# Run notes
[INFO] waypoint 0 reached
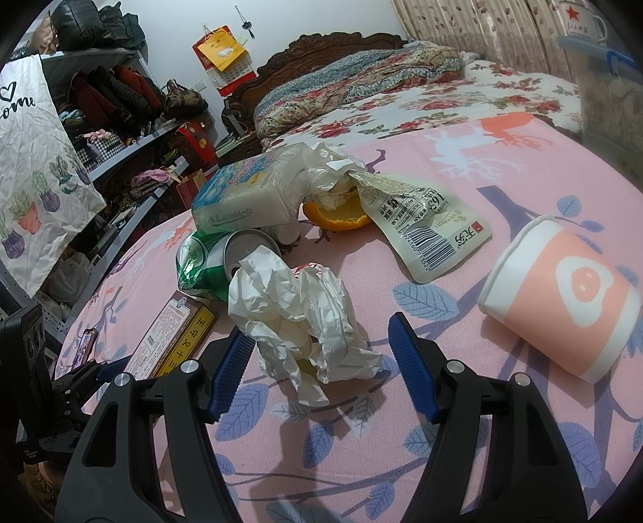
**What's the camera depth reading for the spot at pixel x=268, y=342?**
9.8 cm

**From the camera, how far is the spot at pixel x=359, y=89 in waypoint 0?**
112.2 cm

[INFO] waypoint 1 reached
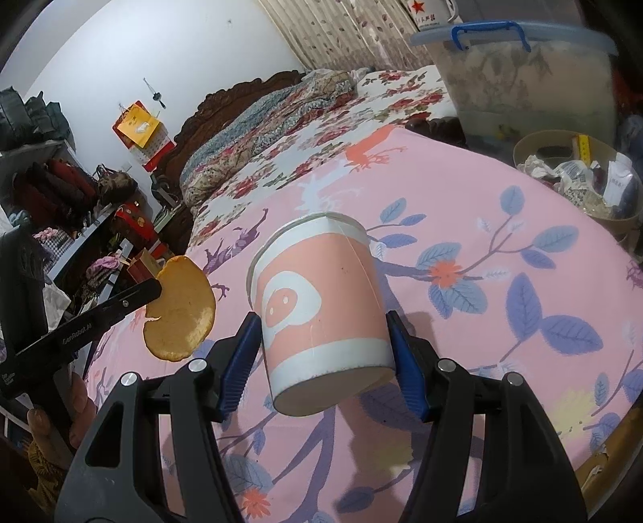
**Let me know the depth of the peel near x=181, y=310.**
18.7 cm

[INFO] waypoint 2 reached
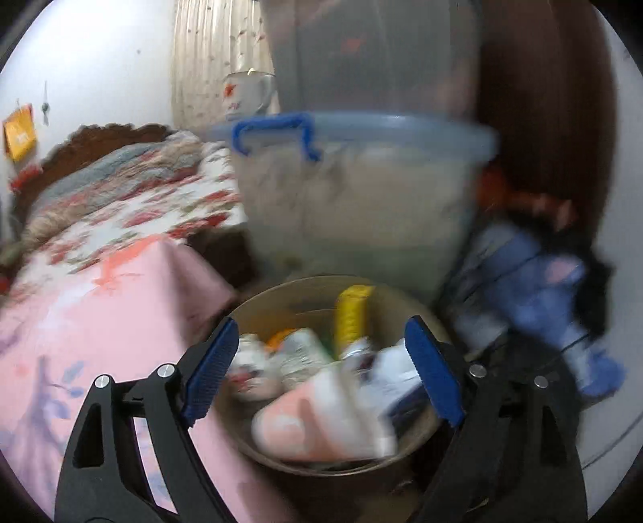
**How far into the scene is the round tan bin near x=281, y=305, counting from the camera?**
28.2 cm

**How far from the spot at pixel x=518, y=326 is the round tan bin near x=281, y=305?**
48.3 cm

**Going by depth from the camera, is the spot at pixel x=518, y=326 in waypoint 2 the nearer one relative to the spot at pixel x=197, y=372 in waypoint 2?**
no

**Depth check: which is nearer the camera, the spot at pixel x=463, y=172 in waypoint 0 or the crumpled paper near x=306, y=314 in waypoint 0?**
the crumpled paper near x=306, y=314 in waypoint 0

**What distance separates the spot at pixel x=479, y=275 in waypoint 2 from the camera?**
45.1 cm

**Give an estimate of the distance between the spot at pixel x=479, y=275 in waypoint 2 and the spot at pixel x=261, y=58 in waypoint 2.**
137.3 cm

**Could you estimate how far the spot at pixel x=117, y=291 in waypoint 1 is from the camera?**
130.9 cm

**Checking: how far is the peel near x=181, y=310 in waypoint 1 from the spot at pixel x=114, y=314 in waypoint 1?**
6.3 cm

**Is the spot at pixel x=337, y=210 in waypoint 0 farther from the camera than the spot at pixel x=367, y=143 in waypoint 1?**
no

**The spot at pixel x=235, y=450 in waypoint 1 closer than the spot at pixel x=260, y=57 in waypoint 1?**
yes

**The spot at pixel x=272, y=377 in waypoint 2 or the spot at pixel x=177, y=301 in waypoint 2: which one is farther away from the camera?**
the spot at pixel x=177, y=301 in waypoint 2

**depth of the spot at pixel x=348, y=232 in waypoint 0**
22.3 cm

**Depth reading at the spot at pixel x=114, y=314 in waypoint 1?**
13.4 cm

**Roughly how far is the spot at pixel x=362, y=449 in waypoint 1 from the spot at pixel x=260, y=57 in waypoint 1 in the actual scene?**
271.7 cm

